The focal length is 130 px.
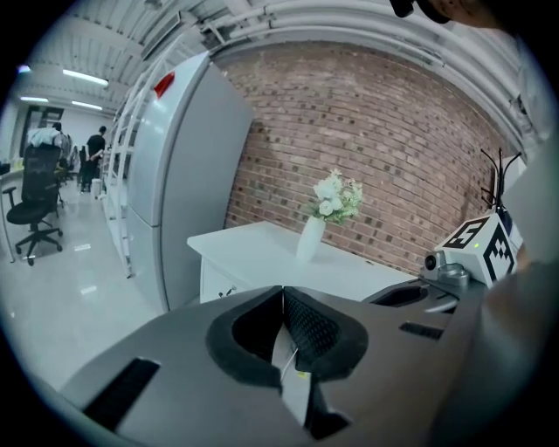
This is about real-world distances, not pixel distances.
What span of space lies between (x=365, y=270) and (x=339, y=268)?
0.594ft

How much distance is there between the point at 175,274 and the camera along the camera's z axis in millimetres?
637

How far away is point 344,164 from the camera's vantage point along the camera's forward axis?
2.386 ft

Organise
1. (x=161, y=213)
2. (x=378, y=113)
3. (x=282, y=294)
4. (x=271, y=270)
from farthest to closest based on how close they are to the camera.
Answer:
(x=378, y=113) > (x=161, y=213) > (x=271, y=270) > (x=282, y=294)

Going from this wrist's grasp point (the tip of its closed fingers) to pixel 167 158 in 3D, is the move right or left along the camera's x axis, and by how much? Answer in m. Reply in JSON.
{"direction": "left", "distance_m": 0.487}

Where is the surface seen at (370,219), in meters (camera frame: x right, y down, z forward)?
(0.536, -0.011, 0.722)

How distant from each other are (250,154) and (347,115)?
72.1cm

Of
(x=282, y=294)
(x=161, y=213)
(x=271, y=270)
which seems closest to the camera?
(x=282, y=294)

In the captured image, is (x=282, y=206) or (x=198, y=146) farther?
(x=282, y=206)

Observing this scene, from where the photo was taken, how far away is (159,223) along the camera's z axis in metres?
0.475

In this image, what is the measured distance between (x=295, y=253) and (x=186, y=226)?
603mm

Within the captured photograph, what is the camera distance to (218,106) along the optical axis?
1.697ft

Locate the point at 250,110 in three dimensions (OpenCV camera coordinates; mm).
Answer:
(-221, -755, 729)

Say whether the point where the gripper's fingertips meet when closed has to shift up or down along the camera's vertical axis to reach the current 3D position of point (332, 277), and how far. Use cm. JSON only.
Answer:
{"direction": "down", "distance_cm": 14.4}

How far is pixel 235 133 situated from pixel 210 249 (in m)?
0.734

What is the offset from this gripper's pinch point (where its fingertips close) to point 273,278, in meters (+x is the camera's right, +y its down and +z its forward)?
(-0.032, 0.103, 0.230)

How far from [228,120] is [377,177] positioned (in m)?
0.939

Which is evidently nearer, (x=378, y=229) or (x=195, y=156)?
(x=195, y=156)

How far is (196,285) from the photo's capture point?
2.755ft

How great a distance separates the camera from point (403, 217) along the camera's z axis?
0.652 metres

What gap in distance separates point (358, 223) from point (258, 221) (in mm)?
671

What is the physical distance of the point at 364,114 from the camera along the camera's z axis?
634 millimetres

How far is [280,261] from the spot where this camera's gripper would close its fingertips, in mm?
341

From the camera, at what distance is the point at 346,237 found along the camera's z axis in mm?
778

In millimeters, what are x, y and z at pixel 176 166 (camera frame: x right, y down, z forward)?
(-472, -246, 472)

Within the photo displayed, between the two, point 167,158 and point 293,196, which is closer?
point 167,158

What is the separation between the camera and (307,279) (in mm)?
376
